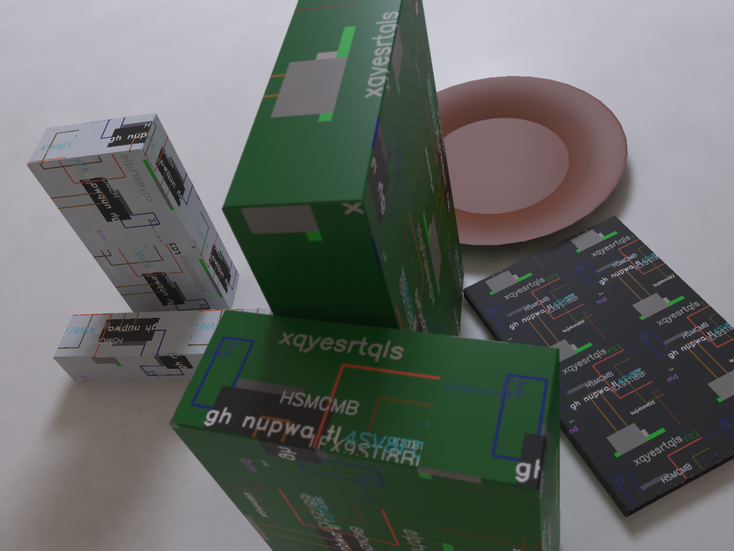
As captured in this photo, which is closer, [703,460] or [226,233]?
[703,460]

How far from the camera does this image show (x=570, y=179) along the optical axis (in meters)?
0.61

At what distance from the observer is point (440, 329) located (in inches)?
17.46

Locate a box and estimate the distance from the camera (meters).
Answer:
(351, 174), 0.272 meters

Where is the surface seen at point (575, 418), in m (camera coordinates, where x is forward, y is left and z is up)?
(0.470, -0.135, -0.093)

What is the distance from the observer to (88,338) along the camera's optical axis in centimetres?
56.7

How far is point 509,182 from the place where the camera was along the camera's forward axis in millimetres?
630

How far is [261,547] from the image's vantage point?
46.7 cm

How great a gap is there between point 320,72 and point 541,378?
162 mm

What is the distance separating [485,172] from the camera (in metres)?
0.64

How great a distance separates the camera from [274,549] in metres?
0.40

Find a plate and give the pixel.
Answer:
[527, 156]

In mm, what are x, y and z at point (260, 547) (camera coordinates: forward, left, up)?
(467, 68, -175)

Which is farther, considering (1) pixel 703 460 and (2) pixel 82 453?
(2) pixel 82 453

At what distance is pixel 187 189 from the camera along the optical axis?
538mm

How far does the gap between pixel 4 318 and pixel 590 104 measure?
22.15 inches

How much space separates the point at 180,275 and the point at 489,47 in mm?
421

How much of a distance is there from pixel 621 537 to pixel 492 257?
236mm
